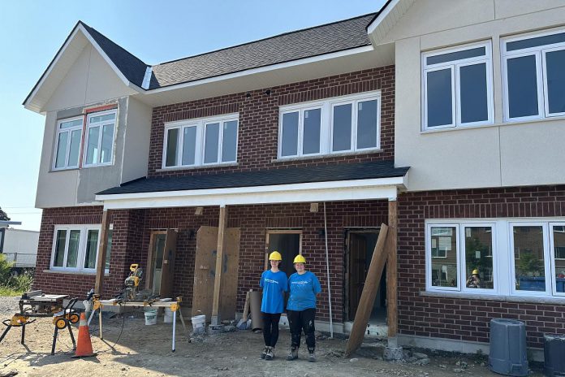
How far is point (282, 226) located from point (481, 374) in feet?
17.6

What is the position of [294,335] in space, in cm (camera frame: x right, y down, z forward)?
(20, 245, 723)

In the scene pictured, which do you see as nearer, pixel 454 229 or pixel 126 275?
pixel 454 229

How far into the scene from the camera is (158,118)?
13289mm

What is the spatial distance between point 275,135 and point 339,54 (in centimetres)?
269

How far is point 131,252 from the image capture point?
12.3 meters

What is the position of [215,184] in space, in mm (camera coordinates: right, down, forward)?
(-1590, -106, 10336)

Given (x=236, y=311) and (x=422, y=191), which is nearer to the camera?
(x=422, y=191)

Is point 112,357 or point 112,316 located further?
point 112,316

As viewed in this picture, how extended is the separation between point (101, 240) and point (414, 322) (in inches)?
309

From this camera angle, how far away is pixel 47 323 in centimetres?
1066

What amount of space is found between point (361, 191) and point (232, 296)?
15.4 feet

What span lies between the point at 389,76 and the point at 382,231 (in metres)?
4.00

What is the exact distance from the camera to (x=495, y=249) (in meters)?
8.08

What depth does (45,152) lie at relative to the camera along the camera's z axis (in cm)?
1402

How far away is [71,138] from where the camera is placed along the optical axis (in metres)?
13.7

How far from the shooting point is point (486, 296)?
796 cm

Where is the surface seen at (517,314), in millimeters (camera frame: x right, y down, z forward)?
(4159, 2234, 7703)

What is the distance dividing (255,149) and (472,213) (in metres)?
5.56

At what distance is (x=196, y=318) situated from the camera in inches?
363

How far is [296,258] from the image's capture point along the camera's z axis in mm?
7371
